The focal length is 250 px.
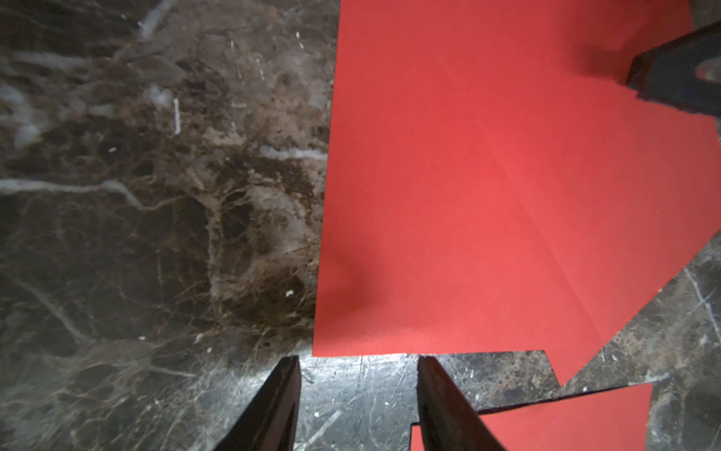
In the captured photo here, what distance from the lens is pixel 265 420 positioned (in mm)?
65

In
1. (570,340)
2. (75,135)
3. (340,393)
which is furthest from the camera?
(570,340)

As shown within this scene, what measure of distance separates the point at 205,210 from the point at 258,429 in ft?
0.247

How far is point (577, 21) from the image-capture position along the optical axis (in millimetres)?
138

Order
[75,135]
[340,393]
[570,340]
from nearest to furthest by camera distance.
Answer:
[75,135]
[340,393]
[570,340]

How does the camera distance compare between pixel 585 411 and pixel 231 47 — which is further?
pixel 585 411

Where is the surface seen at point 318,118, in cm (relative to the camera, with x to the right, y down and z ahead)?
(-1.7, -4.3, 10.9)

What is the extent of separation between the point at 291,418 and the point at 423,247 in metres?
0.085

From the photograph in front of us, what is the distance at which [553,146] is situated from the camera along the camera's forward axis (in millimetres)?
140

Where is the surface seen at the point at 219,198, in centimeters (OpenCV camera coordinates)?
(-5.6, -1.0, 10.2)

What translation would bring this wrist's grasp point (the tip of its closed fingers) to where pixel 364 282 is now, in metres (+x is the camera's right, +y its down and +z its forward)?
(0.003, -0.025, 0.024)

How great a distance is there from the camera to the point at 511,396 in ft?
0.484

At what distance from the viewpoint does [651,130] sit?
0.516 feet

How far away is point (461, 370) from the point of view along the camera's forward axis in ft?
0.450

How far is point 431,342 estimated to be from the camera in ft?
0.430

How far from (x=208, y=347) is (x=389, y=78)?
0.135 m

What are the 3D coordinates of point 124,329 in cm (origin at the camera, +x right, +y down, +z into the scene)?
(-9.1, 3.8, 9.8)

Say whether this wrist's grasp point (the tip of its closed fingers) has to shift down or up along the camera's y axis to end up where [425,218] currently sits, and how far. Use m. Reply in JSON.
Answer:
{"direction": "up", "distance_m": 0.054}

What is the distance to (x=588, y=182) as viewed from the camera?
0.148m

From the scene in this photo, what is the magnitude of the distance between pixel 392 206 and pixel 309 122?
0.051 meters

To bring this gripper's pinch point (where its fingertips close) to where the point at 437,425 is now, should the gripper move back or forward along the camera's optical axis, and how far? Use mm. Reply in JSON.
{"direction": "back", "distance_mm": 21}

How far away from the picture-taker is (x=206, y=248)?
0.103 meters

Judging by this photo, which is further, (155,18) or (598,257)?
(598,257)

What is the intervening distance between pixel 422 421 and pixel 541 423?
120 millimetres

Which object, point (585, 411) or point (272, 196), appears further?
point (585, 411)

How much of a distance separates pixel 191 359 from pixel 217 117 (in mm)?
93

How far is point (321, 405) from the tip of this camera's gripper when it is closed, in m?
0.042
